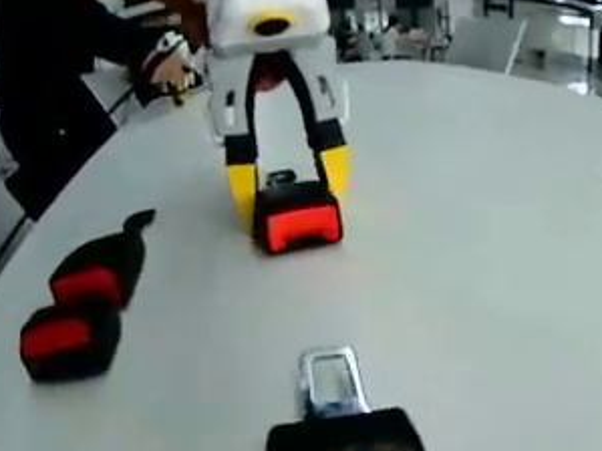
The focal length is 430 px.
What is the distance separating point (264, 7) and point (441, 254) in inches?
7.20

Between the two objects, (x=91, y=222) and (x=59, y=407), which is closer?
(x=59, y=407)

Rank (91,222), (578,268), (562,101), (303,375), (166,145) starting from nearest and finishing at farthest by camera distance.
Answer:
(303,375) < (578,268) < (91,222) < (166,145) < (562,101)

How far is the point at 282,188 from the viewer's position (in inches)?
11.69

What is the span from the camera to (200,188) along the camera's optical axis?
41.9 cm

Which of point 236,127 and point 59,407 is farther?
point 236,127

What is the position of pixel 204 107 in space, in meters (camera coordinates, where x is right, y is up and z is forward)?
(-0.231, 0.288, 0.980)

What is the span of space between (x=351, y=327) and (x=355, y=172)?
0.228 metres

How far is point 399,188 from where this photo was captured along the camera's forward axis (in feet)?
1.152

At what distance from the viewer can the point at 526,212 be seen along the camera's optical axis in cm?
29.3

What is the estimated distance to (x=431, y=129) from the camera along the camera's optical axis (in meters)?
0.537

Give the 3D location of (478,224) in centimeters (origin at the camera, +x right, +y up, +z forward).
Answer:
(12.2, 0.4, 27.9)

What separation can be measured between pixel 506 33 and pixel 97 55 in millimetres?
1368

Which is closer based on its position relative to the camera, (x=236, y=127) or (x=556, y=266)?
(x=556, y=266)

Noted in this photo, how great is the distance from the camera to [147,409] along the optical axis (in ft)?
0.540

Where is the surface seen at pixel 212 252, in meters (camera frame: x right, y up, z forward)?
(-0.060, -0.017, 0.286)

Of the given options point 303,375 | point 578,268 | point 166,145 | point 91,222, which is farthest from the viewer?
point 166,145

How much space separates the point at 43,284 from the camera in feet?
0.954

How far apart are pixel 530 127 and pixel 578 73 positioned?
556.2 cm

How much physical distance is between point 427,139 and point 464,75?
0.770 m

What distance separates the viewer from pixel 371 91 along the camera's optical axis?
888 mm

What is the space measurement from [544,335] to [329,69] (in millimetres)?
218

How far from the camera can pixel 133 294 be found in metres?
0.253
